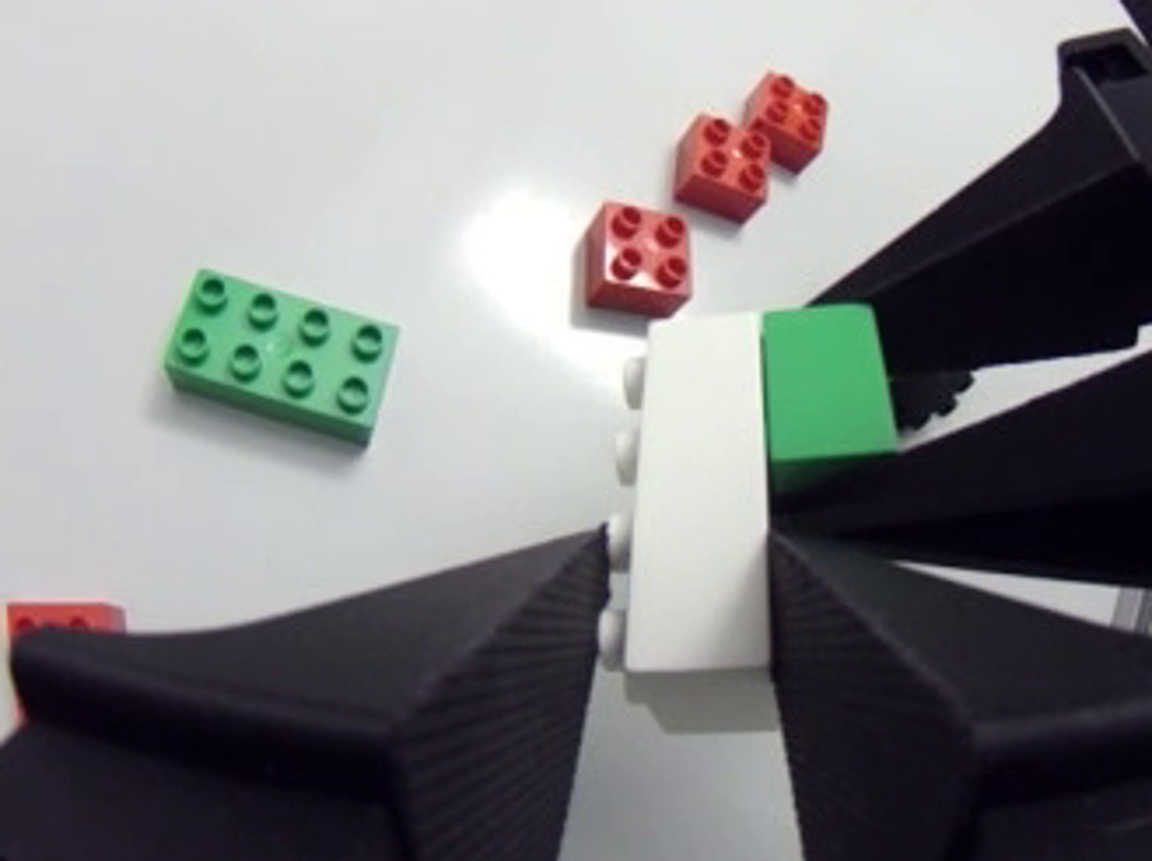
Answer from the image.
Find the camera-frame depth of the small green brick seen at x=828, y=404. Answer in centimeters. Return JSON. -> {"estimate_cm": 12.3}
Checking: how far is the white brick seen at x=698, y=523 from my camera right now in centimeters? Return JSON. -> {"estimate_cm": 11.8}
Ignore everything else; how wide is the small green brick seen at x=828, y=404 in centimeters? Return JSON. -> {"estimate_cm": 2.1}
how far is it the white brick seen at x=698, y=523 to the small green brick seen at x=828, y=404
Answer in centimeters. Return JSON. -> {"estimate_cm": 2.7}
